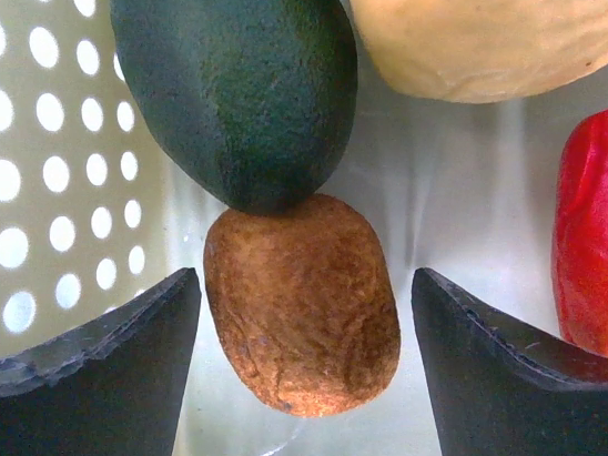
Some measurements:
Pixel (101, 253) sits 135 millimeters from the camera.
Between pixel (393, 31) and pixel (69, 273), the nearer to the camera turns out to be pixel (393, 31).
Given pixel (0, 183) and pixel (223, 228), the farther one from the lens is pixel (223, 228).
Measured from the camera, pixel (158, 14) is 102 millimeters away.
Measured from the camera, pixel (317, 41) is 103 millimeters away.
